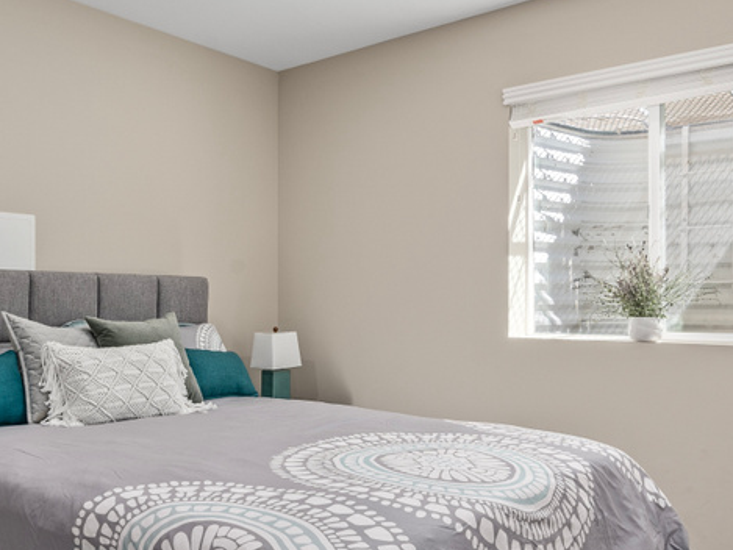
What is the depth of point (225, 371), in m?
3.449
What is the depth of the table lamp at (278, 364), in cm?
414.8
